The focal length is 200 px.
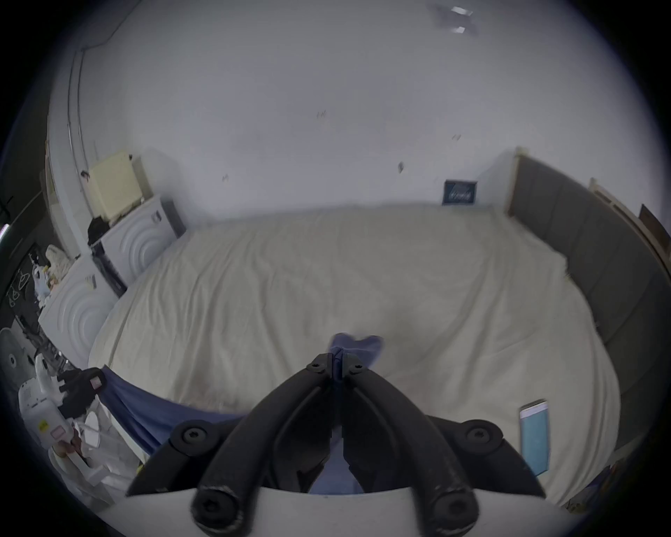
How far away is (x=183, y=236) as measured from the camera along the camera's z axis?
1.069 m

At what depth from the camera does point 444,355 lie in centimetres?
32.7

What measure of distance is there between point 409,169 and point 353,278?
2.079 ft

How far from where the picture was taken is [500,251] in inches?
19.85

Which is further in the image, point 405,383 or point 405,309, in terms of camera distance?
point 405,309

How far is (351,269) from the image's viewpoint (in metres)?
0.573

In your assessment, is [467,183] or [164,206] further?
[164,206]

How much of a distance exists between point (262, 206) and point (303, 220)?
1.164ft

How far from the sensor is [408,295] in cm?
46.5

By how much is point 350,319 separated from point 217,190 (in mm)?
1163

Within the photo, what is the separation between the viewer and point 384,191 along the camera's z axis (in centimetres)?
90.6

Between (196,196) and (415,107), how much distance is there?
1408 mm

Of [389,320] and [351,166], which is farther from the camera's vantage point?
[351,166]

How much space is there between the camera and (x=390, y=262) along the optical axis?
570mm

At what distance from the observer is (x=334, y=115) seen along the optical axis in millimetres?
716

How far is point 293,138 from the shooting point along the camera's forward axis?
2.660 ft

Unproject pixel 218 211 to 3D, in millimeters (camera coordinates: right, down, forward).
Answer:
(-783, -385, 1151)

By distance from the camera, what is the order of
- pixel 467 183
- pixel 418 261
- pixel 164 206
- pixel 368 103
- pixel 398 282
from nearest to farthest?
pixel 398 282
pixel 418 261
pixel 368 103
pixel 467 183
pixel 164 206

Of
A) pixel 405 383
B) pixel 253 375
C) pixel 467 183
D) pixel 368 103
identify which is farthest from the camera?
pixel 467 183

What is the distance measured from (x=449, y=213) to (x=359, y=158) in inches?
18.83

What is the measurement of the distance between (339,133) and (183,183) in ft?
3.671

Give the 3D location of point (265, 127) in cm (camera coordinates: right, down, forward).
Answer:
(-34.5, -70.0, 78.5)

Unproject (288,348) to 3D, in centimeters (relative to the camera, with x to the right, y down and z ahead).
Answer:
(-10.1, 17.2, 40.3)
